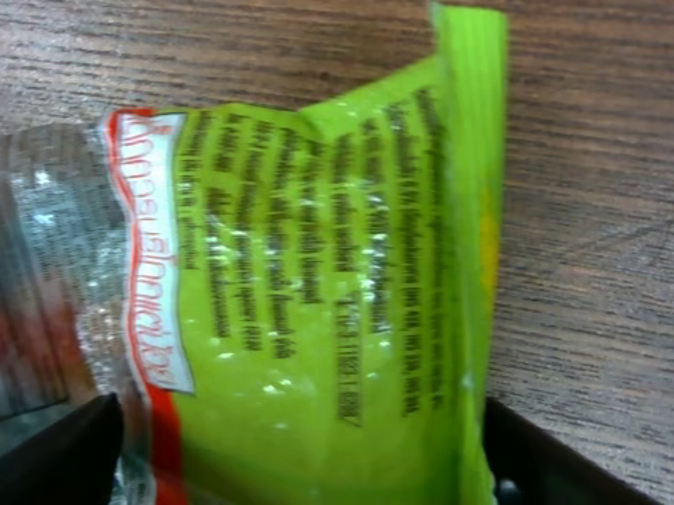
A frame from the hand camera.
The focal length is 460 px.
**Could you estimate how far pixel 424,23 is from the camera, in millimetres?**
Pixel 424,23 has a depth from the camera of 84 mm.

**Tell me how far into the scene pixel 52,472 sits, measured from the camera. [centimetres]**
In camera coordinates, pixel 52,472 has a depth of 7 cm.

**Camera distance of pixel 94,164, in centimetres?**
From where the picture was taken, pixel 94,164 is about 9 cm away.

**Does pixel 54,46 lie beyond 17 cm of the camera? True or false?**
False

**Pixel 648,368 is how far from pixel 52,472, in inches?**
A straight line from pixel 52,472 to pixel 648,368 would be 4 in long.

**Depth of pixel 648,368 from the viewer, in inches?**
Pixel 648,368 has a depth from the camera of 4 in.

